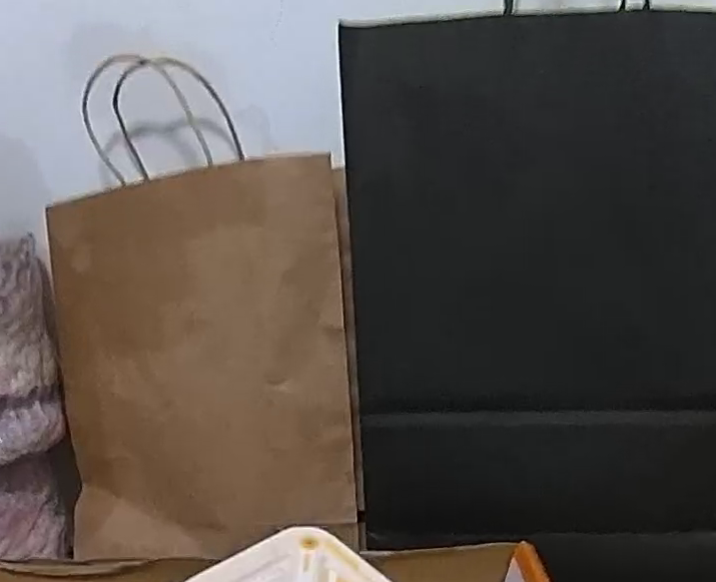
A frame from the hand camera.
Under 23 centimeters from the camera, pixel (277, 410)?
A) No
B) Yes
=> A
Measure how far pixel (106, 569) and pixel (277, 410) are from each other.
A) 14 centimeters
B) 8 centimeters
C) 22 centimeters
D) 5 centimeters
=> A
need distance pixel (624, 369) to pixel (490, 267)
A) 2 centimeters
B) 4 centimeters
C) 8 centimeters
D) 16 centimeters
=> C
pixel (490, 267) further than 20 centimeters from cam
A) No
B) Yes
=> B
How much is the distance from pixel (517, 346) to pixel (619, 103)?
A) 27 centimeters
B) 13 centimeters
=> B
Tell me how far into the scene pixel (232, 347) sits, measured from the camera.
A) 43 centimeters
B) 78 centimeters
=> A
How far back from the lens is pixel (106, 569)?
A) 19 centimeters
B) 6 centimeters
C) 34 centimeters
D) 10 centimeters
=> C
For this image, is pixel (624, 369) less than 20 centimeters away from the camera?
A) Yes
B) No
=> B
